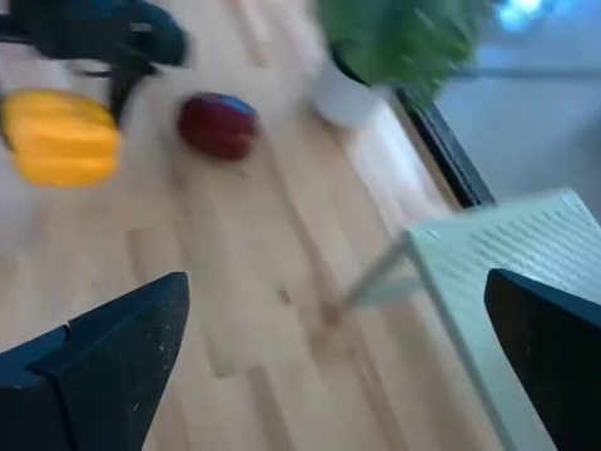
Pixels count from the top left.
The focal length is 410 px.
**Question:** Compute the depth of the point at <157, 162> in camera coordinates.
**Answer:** about 16.9 inches

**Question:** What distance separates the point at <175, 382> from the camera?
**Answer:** about 13.1 inches

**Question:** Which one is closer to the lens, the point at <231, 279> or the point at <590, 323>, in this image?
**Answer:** the point at <590, 323>

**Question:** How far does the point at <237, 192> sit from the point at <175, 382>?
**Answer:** about 7.8 inches

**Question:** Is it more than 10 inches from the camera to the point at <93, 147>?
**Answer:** yep

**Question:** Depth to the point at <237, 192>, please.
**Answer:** about 17.3 inches

